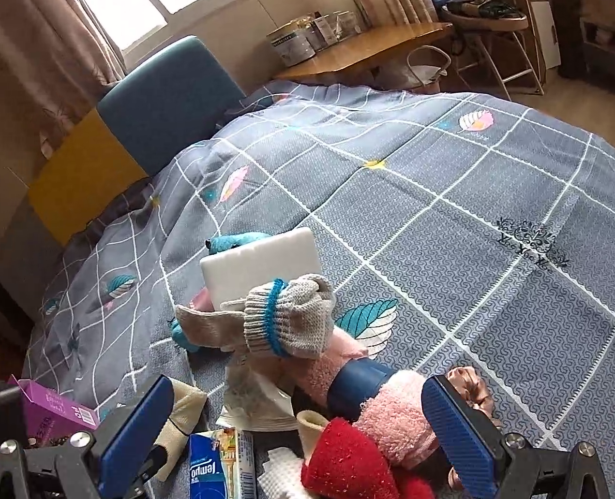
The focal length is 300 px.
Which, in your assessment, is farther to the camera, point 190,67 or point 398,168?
point 190,67

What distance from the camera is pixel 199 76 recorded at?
0.740m

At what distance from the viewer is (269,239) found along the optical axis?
0.243 meters

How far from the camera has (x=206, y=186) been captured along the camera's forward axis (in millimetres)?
467

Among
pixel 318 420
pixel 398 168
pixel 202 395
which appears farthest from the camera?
pixel 398 168

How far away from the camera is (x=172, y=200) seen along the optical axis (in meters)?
0.521

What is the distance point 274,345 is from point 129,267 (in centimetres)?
50.7

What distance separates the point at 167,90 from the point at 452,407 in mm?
950

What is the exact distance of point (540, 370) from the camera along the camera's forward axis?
140 mm

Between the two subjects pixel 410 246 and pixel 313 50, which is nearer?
pixel 410 246

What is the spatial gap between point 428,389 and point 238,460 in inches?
6.13

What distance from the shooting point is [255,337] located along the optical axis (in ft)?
0.583

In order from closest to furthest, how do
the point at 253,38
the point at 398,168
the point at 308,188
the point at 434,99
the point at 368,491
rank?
the point at 368,491 → the point at 398,168 → the point at 308,188 → the point at 434,99 → the point at 253,38

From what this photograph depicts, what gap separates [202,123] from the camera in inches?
31.01

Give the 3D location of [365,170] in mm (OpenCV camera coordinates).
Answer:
(69, -96, 349)

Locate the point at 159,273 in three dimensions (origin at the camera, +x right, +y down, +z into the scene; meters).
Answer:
(-0.218, 0.031, 0.401)

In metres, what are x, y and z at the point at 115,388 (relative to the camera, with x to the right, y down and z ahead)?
(-0.264, 0.182, 0.312)

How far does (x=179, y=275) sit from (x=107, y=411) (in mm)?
224

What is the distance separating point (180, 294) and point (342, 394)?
0.919 feet

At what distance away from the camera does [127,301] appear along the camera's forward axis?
1.556ft

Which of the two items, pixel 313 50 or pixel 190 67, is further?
pixel 313 50

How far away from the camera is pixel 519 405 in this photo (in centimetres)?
13.3

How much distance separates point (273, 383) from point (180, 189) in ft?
1.434
